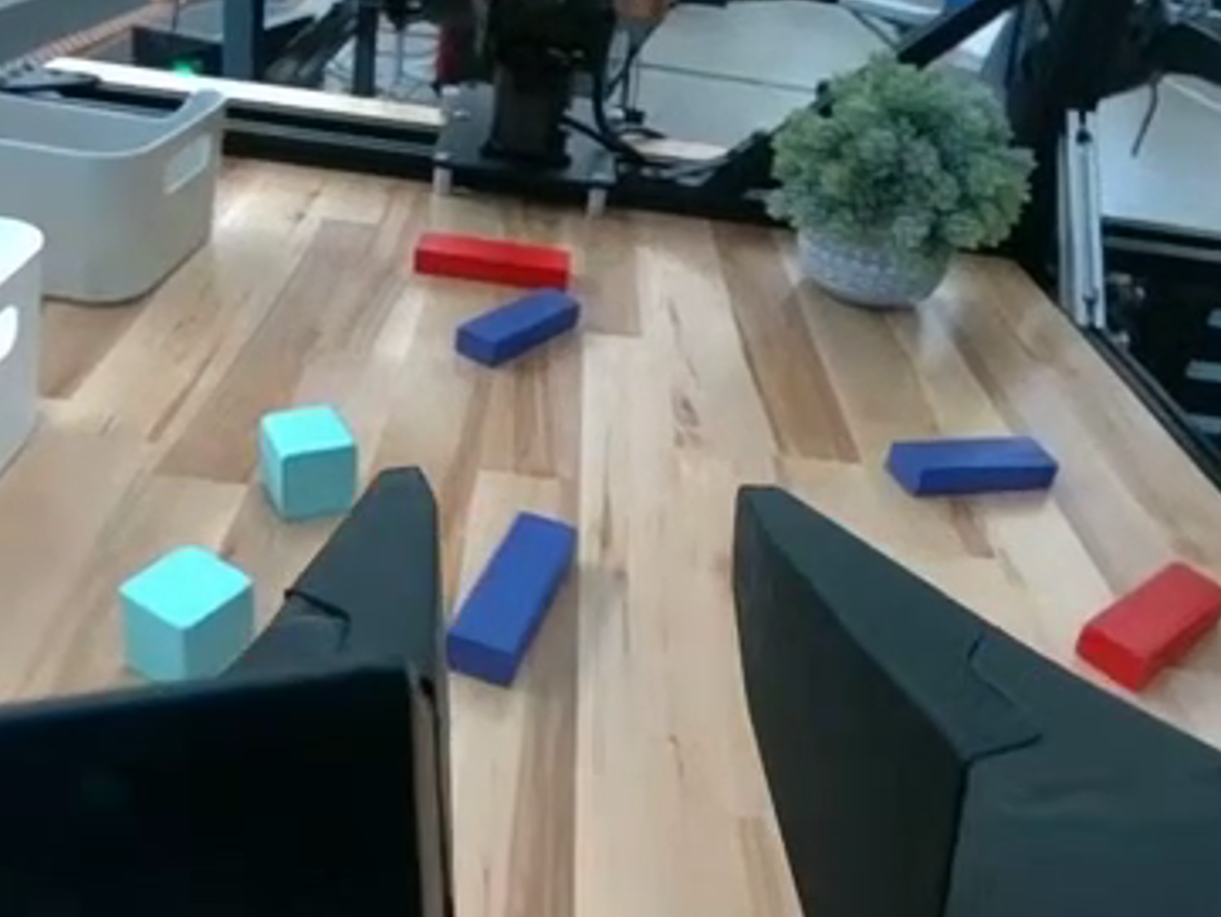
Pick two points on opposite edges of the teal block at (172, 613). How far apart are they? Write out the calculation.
Physical size ~ 3.9 cm
Opposite edges: (121, 619), (253, 606)
Size in the image = sqrt((253 - 121)**2 + (619 - 606)**2) = 133 px
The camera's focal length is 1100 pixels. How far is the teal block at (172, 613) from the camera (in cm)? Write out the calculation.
Distance = focal length * physical size / size in the image = 1100 * 3.9 / 133 = 32.3 cm
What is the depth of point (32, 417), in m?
0.443
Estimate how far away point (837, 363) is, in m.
0.604
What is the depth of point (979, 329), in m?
0.673
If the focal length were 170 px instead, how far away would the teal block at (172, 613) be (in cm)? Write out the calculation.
Distance = focal length * physical size / size in the image = 170 * 3.9 / 133 = 5.0 cm
